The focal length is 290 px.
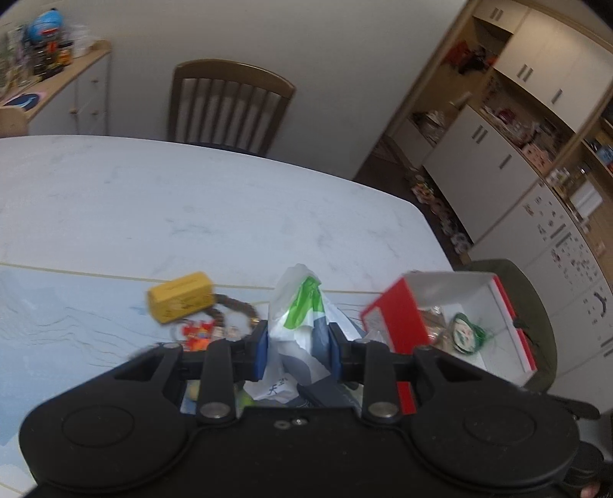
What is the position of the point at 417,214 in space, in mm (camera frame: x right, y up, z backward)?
(285, 116, -658)

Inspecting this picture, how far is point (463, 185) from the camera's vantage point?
2027 mm

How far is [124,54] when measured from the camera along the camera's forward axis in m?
0.69

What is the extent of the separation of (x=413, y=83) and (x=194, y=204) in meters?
1.17

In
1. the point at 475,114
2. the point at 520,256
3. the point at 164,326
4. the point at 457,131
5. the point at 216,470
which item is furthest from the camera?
the point at 457,131

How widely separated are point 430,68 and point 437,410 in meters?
3.18

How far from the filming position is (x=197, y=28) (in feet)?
2.32

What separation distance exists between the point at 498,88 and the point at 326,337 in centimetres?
284.5

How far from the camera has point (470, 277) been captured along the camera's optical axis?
41.9cm

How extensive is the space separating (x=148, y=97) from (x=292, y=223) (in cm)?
93.3

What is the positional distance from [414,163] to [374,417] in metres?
2.92

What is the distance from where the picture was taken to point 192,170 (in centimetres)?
45.0

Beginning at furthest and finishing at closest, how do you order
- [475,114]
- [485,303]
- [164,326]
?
1. [475,114]
2. [485,303]
3. [164,326]

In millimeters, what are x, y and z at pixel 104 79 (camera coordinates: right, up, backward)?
(-735, 682, -708)

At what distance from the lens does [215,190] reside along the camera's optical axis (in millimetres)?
444

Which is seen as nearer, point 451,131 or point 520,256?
point 520,256

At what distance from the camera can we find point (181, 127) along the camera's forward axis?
94.8 centimetres

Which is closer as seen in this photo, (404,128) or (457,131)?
(457,131)

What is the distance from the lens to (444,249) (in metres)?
2.05

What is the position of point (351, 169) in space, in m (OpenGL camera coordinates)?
(0.263, 0.489, -1.442)

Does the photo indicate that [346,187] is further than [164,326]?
Yes

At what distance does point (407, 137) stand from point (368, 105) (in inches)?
71.54

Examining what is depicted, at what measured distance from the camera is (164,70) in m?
0.81
